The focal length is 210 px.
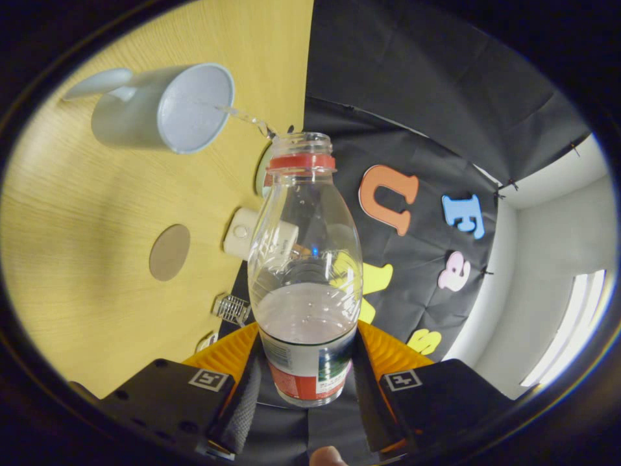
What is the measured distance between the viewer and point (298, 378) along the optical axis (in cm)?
9.5

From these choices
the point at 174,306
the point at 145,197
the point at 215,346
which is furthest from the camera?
the point at 174,306

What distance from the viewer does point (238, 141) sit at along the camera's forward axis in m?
0.429

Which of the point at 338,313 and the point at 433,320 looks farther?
the point at 433,320

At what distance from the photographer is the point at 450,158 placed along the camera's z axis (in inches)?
38.66

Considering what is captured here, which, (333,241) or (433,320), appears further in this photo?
(433,320)

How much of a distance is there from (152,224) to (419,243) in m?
1.025

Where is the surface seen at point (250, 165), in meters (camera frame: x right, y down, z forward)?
(-0.164, -0.212, 0.541)

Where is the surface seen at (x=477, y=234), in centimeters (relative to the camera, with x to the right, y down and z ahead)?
(105.7, -0.2, 103.7)

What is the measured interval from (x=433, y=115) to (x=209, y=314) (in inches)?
54.70

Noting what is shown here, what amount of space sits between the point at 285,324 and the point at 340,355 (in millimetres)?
41

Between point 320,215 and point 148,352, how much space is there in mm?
494

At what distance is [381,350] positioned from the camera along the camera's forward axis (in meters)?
0.089

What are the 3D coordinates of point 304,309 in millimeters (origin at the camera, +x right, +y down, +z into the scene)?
(-3, 39, 90)

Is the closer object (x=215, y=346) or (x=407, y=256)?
(x=215, y=346)

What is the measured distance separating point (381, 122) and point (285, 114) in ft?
1.923

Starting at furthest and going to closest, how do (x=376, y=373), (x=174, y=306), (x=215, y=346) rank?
(x=174, y=306)
(x=215, y=346)
(x=376, y=373)

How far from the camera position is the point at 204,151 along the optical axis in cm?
32.8

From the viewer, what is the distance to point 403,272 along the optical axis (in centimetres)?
90.8

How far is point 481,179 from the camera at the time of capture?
1041 millimetres

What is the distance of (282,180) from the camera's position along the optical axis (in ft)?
0.317

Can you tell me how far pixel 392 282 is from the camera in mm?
897

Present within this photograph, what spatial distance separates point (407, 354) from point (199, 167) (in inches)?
16.34
